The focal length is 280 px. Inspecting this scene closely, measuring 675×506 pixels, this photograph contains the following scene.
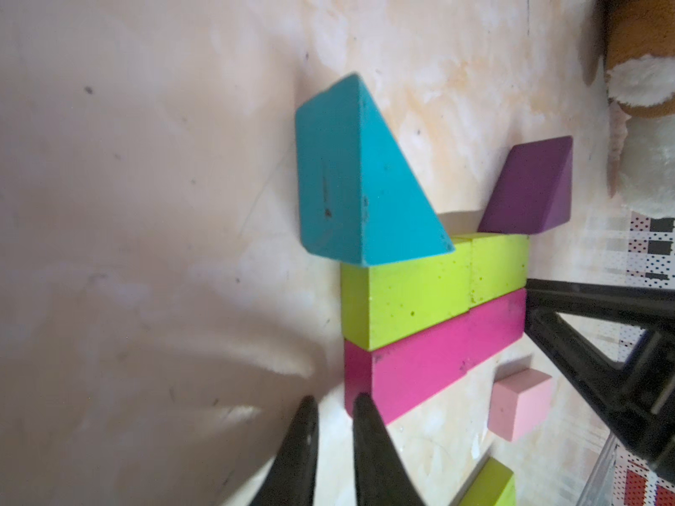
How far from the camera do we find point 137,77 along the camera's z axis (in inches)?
2.40

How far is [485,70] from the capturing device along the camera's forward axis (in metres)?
0.142

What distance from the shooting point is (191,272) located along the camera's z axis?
72mm

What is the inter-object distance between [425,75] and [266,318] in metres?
0.108

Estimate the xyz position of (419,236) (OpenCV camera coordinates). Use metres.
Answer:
(0.023, -0.004, 0.079)

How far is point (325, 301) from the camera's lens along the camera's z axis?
9.8cm

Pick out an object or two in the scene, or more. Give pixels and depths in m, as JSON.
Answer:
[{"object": "magenta bricks", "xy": [429, 363], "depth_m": 0.112}]

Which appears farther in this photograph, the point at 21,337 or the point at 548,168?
the point at 548,168

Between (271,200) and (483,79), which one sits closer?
(271,200)

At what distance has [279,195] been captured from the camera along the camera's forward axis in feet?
0.275

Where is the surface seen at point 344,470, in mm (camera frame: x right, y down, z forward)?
(3, 79, 112)

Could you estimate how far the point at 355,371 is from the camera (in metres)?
0.100

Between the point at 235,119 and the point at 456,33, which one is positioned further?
the point at 456,33

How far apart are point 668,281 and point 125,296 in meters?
0.616

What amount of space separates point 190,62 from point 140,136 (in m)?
0.021

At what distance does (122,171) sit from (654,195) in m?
0.411

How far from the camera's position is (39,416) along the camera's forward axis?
0.058 m

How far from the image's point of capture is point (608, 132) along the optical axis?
0.288 m
